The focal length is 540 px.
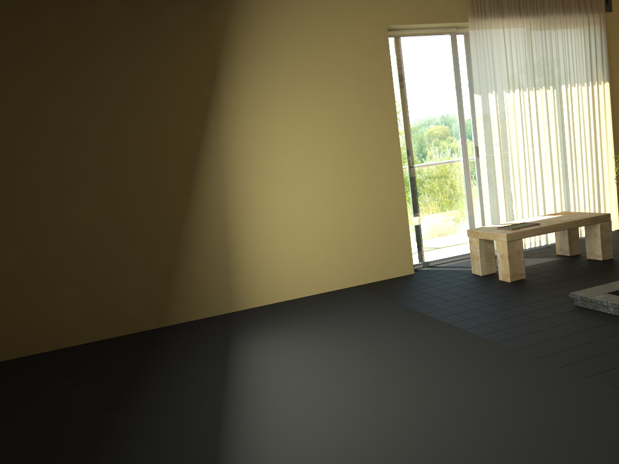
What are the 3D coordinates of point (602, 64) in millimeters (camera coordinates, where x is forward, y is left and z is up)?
(5714, -3122, 1701)

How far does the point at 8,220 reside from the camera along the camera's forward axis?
3.94 meters

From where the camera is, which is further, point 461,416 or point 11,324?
point 11,324

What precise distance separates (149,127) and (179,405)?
2.33 m

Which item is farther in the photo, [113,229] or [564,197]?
[564,197]

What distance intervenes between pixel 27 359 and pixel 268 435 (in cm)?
248

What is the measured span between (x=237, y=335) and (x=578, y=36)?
4634mm

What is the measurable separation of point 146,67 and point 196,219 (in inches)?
49.4

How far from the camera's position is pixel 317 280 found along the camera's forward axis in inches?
189

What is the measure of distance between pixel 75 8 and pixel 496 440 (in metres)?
3.99

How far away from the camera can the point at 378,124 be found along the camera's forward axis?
4.91 metres

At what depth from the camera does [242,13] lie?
4.43 metres

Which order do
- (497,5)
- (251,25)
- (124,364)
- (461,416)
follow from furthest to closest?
(497,5)
(251,25)
(124,364)
(461,416)

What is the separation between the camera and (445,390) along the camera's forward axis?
2543mm

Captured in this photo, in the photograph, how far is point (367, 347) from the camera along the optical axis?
3.27 metres

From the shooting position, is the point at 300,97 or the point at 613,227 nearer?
the point at 300,97

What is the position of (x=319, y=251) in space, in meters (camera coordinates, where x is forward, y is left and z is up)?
(4.78, -0.09, -0.24)

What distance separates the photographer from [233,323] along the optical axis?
4188 mm

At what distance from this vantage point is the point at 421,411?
2.37 m

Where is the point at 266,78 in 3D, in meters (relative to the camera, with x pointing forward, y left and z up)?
(4.53, 0.36, 1.23)

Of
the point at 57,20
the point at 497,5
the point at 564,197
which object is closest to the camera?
the point at 57,20

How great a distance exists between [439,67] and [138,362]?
3859 mm

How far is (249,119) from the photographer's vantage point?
4500 mm
